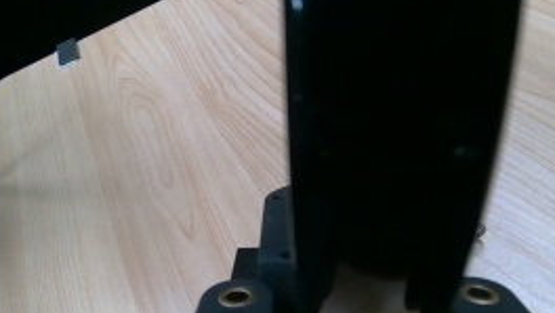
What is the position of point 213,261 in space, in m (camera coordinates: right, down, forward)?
(-0.036, 0.059, 0.253)

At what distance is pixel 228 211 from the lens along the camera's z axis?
0.904 feet

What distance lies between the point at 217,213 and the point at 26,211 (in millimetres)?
151

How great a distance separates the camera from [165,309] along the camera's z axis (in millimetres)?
240

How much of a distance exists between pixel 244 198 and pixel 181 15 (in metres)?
0.261

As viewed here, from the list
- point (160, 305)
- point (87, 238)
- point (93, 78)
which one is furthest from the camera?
point (93, 78)

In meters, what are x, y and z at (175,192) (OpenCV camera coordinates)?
(-0.066, 0.024, 0.299)

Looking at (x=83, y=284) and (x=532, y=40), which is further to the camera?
(x=532, y=40)

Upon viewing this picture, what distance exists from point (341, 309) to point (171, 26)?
43.7 centimetres

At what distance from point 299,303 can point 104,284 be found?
0.229 metres

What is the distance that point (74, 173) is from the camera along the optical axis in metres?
0.341

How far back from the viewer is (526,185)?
9.14 inches

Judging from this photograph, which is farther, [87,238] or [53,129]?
[53,129]

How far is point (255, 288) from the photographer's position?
7.6cm

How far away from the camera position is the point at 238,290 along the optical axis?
0.076 metres

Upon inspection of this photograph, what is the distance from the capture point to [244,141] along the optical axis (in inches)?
12.37

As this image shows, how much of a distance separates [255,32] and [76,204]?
0.206 metres

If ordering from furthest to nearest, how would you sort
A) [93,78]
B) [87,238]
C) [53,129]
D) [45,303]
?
[93,78]
[53,129]
[87,238]
[45,303]

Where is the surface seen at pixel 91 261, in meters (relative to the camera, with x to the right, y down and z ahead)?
(-0.113, 0.064, 0.278)

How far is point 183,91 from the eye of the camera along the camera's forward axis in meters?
0.376

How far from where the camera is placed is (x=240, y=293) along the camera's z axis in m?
0.076

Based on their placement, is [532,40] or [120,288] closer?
[120,288]

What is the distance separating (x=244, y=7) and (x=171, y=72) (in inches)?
3.96
